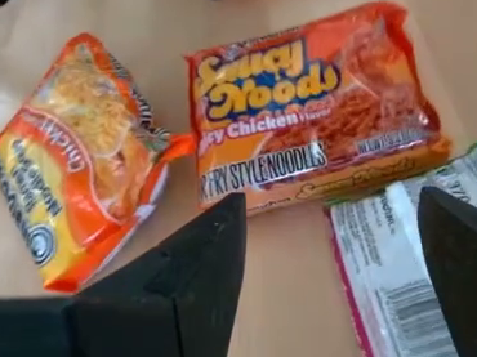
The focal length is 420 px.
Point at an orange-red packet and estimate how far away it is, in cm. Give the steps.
Position in the image: (313, 101)
Edges: (195, 146), (419, 82)
Size in the image = sqrt((419 - 195)^2 + (146 - 82)^2) = 233 px
Real size: about 12.2 cm
Depth = focal length * real size / size in the image = 420 * 12.2 / 233 = 22.0 cm
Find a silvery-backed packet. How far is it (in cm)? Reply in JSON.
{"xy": [382, 262], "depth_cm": 17.4}
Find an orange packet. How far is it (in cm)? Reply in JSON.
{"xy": [80, 172], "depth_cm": 23.5}
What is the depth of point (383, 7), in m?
0.241
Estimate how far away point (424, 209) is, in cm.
10.0
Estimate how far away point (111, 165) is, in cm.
23.1
